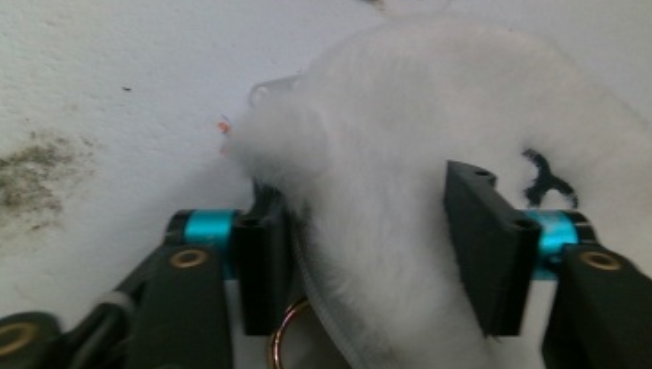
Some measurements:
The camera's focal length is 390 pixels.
Q1. I need the actual distance from point column 359, row 15 to point column 34, row 84, not the on-screen one. Don't use digits.
A1. five inches

Q2. What depth would a depth sensor at the camera report for point column 279, row 261? Don't use digits.
A2. three inches

Q3. Of the two, the white fluffy plush at column 421, row 197 and point column 359, row 15, which one is farther back?
A3. point column 359, row 15

Q4. Point column 585, row 68 and point column 34, row 84: which of them is farther from the lens?
A4. point column 585, row 68

Q5. How far is point column 628, row 55 from the white fluffy plush at column 421, row 197? Don't use digits.
A5. seven inches

